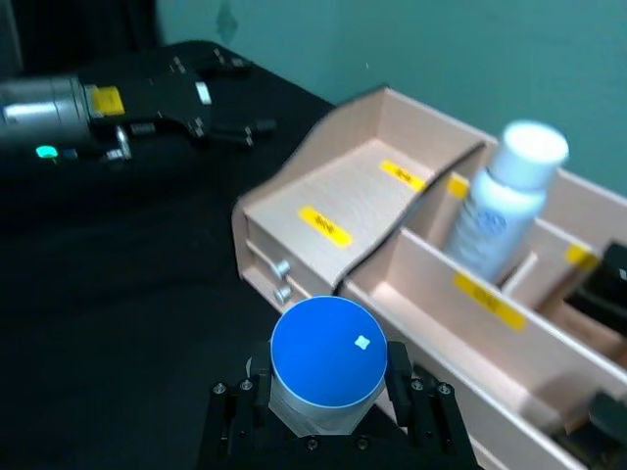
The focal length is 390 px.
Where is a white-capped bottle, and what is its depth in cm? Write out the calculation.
Location: (504, 201)
Opposite edges: (463, 266), (549, 125)
Span in the image = sqrt((549 - 463)^2 + (266 - 125)^2) = 165 px
Real span: about 9.9 cm
Depth = focal length * real span / span in the image = 390 * 9.9 / 165 = 23.4 cm
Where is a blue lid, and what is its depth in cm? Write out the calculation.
Location: (327, 343)
Opposite edges: (271, 352), (386, 352)
Span in the image = 386 - 271 = 115 px
Real span: about 4.5 cm
Depth = focal length * real span / span in the image = 390 * 4.5 / 115 = 15.3 cm
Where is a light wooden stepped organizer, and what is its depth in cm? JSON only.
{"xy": [525, 361], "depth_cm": 25.0}
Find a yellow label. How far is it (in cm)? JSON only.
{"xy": [327, 227], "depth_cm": 30.6}
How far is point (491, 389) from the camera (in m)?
0.261
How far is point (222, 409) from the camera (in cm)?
12.7
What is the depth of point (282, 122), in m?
0.570
